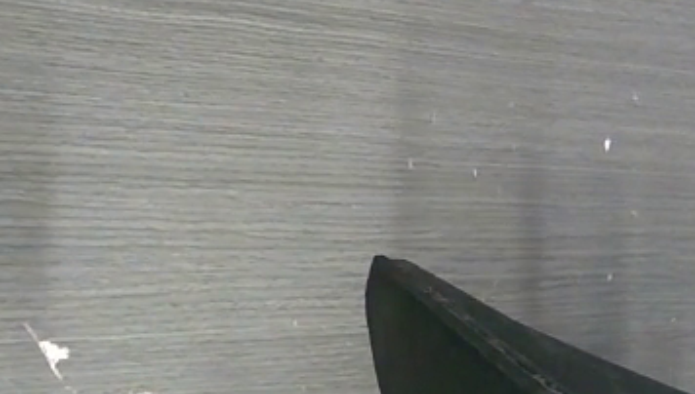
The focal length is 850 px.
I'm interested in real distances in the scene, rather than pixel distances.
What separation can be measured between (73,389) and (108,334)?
0.074 ft

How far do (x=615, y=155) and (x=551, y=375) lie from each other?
0.35 metres

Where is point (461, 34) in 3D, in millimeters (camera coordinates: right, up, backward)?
(47, 70, -380)

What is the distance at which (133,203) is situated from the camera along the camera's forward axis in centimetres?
29.7

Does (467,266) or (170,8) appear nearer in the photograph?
(170,8)

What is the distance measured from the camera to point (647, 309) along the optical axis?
1.477ft

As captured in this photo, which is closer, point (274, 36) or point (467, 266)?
point (274, 36)

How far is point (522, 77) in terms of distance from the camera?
1.313ft

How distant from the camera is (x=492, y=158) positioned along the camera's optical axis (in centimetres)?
39.2

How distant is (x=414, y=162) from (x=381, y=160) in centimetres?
1.7

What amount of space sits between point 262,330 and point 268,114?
0.274 feet

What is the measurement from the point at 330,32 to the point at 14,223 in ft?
0.48

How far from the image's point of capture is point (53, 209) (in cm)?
28.0

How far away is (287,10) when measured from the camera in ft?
1.08

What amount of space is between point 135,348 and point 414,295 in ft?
0.64

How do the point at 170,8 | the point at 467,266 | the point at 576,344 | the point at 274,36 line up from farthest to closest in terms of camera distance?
the point at 576,344
the point at 467,266
the point at 274,36
the point at 170,8

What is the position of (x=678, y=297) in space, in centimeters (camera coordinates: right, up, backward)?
(15.8, -4.9, -46.3)

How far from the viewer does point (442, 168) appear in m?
0.38

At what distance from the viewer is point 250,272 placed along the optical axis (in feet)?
1.07

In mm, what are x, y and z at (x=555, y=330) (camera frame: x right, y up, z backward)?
(91, -60, -416)

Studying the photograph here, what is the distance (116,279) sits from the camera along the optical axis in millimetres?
294

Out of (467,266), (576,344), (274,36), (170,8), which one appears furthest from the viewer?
(576,344)

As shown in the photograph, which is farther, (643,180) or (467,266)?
(643,180)
